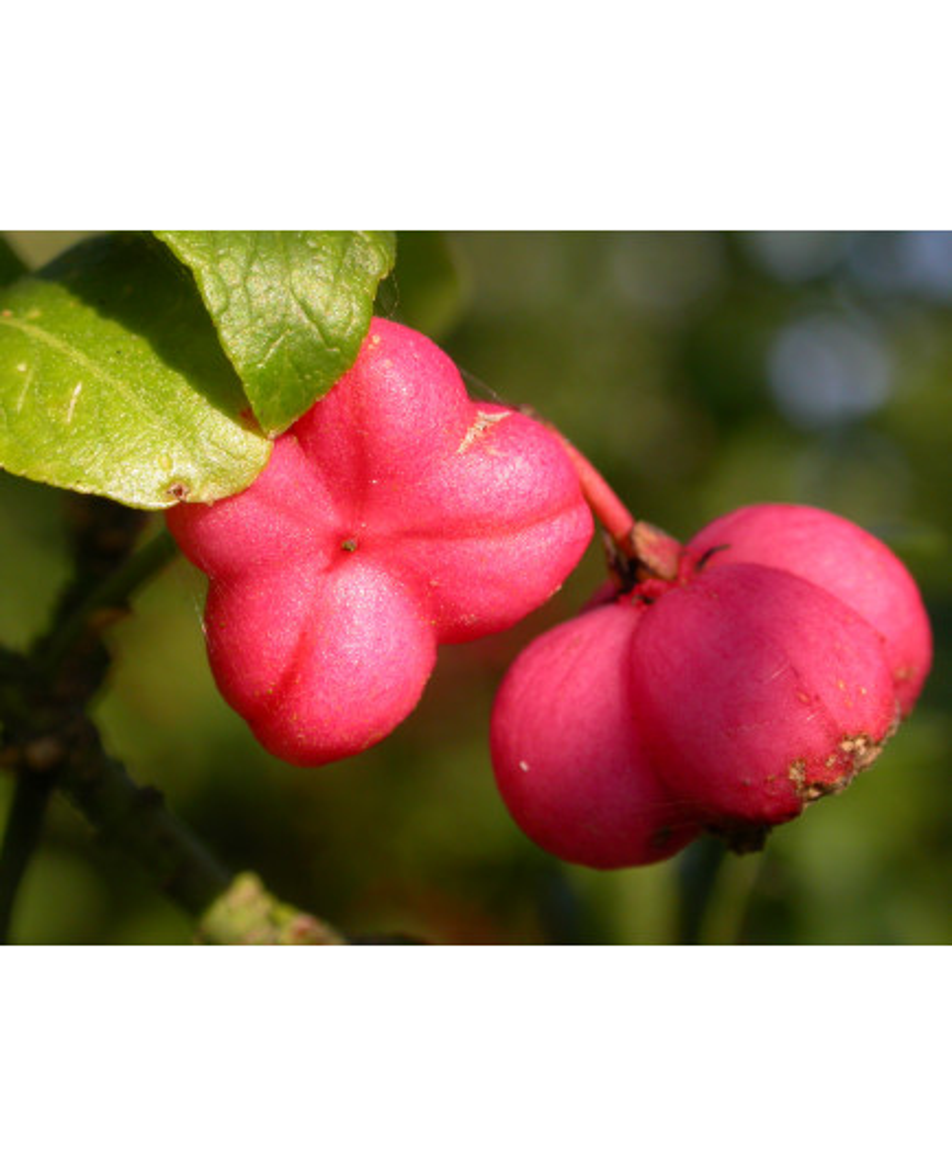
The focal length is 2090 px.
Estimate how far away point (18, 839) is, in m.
0.072
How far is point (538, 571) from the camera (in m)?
0.063
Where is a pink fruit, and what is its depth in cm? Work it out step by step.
Pixel: (376, 547)
Edge pixels: (235, 709), (503, 411)
Apparent span = √((503 - 235)² + (709 - 411)²) = 401 px
True span ≈ 1.2 cm
Depth = focal length · true span / apparent span = 2090 · 1.2 / 401 = 6.3 cm
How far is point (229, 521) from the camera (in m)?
0.061
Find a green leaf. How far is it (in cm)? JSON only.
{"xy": [286, 308], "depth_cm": 5.9}
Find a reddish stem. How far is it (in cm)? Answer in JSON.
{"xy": [624, 525], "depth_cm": 6.9}
